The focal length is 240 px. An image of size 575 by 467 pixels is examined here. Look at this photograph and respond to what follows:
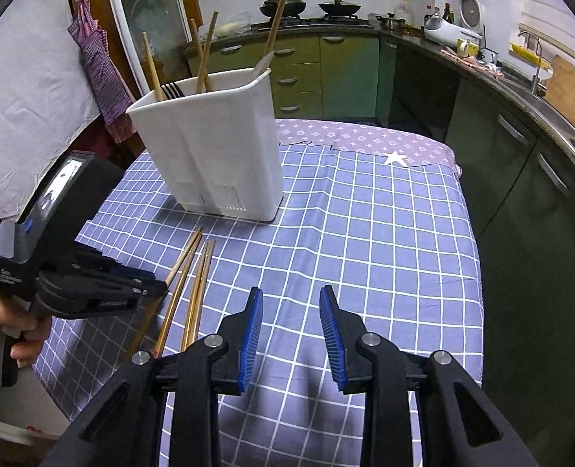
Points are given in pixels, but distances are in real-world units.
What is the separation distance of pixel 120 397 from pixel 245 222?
0.803ft

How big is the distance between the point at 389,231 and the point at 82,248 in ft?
1.038

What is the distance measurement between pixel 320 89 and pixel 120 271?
171.7 centimetres

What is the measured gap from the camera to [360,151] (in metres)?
0.346

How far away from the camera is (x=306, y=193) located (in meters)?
0.301

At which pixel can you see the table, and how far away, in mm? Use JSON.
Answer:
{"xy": [388, 233], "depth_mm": 254}

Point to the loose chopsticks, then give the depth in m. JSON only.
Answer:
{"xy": [196, 284], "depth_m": 0.237}

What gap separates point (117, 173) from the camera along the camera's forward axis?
0.126 m

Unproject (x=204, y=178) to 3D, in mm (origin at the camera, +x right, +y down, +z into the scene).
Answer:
(-87, -58, 240)

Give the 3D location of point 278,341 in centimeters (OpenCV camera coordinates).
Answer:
(-0.8, 9.5, 19.9)

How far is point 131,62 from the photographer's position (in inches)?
29.13

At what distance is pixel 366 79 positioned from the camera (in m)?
1.388

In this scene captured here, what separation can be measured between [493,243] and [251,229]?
0.763 metres

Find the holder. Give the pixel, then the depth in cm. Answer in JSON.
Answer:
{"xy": [212, 146], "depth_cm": 20.1}

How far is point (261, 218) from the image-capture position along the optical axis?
0.277 metres

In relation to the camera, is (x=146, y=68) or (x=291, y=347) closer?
(x=291, y=347)

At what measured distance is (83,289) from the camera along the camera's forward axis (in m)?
0.107

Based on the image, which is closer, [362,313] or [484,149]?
[362,313]

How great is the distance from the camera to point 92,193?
0.114 m

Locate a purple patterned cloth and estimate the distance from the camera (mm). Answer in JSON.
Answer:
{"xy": [369, 138], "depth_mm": 367}

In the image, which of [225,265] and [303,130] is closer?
[225,265]

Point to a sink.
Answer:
[529,98]
